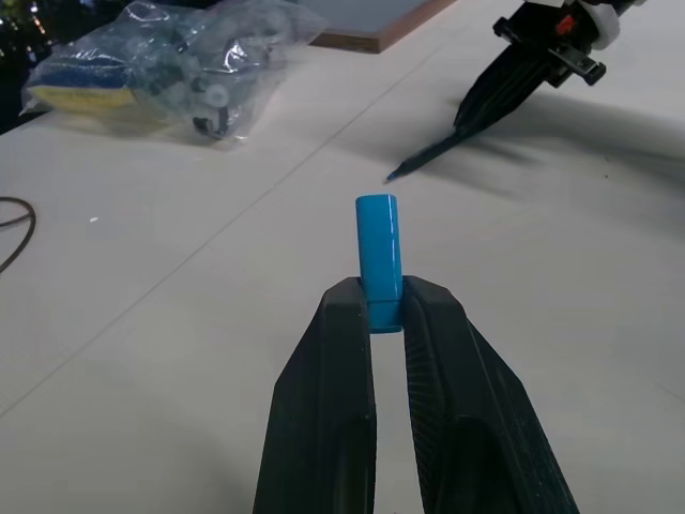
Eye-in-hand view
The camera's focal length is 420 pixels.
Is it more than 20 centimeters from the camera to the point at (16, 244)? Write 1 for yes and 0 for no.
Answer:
1
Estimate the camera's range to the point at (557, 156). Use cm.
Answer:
About 31.4 centimeters
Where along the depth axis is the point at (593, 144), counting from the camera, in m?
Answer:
About 0.318 meters
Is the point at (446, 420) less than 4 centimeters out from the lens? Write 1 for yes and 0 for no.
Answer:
0
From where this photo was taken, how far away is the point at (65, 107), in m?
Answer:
About 0.480 meters
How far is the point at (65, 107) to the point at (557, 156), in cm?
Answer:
About 51.7 centimeters
